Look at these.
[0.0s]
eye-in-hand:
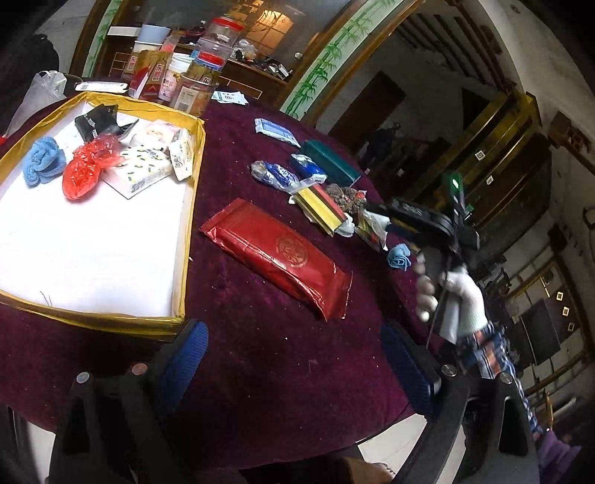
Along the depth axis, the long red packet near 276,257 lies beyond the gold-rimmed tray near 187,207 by 36 mm.
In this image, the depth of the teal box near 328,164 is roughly 470 mm.
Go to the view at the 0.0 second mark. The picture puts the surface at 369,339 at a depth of 257 mm.
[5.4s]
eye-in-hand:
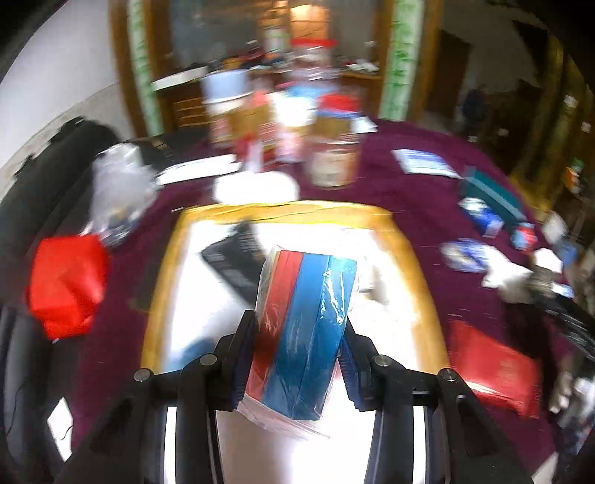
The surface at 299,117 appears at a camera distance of 311 mm.
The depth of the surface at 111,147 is 681 mm.
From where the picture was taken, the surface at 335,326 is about 94 mm away.
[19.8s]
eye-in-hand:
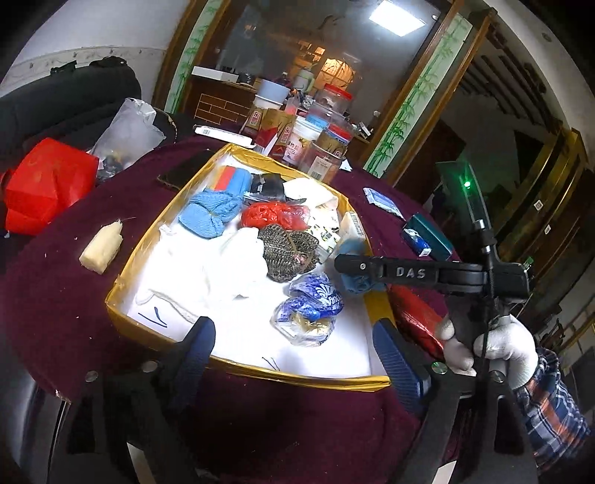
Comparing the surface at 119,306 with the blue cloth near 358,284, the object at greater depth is the blue cloth near 358,284.
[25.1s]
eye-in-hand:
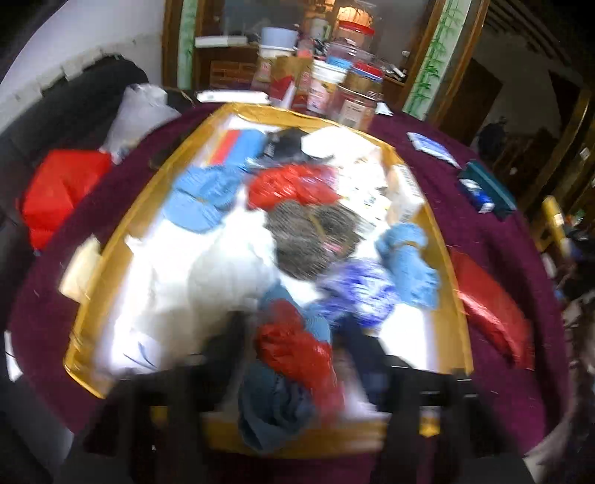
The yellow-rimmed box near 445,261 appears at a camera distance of 158 mm.
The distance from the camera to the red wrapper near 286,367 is 97 mm.
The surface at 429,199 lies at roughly 297 mm from the camera.
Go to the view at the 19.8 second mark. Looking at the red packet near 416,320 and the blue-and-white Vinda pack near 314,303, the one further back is the red packet.
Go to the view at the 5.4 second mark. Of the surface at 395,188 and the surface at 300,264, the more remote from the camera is the surface at 395,188.
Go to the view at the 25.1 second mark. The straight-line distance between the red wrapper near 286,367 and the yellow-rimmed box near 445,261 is 150 mm.
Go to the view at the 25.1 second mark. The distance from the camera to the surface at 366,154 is 247 mm.
